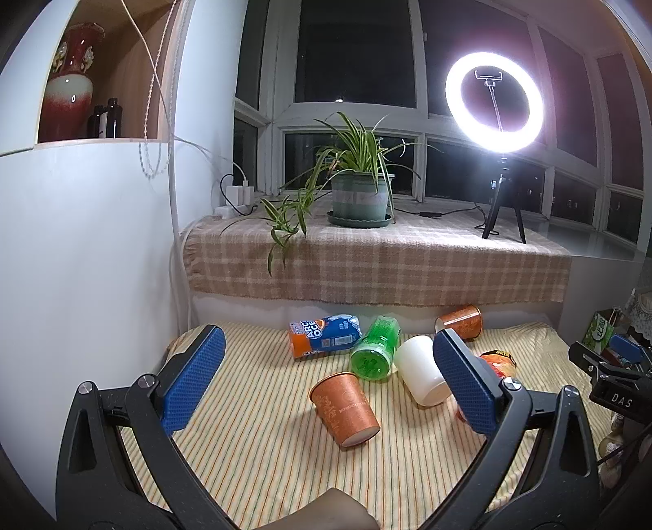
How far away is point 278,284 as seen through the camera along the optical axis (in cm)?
48.6

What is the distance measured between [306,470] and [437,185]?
1248 mm

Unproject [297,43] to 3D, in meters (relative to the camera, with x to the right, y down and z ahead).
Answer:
(-0.147, -1.075, 0.911)

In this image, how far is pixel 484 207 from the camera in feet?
3.682

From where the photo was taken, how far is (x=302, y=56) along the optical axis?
95.5 centimetres

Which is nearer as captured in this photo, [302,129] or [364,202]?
[364,202]

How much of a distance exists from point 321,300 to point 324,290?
0.88 inches

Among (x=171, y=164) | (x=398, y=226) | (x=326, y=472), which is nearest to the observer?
(x=326, y=472)

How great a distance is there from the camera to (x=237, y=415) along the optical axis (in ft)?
0.946

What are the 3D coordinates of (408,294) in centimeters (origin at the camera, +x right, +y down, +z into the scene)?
(16.1, 7.1, 47.2)

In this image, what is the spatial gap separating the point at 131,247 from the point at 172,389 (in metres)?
0.409

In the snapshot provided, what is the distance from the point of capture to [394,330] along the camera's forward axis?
42.0 cm

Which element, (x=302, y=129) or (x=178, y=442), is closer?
(x=178, y=442)

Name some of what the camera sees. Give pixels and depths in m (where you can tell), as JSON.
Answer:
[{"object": "striped cloth", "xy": [265, 449], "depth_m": 0.242}, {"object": "white wall", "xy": [82, 264]}, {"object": "blue-orange cup", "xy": [323, 336], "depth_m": 0.408}, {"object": "orange paper cup", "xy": [344, 409], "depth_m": 0.257}, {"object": "green cup", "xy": [374, 348], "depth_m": 0.355}, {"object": "white cup", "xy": [419, 370], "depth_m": 0.316}]

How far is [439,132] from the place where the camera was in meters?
1.016

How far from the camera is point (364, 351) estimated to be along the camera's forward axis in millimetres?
358

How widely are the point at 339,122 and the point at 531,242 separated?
3.077ft

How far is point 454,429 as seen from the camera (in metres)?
0.257
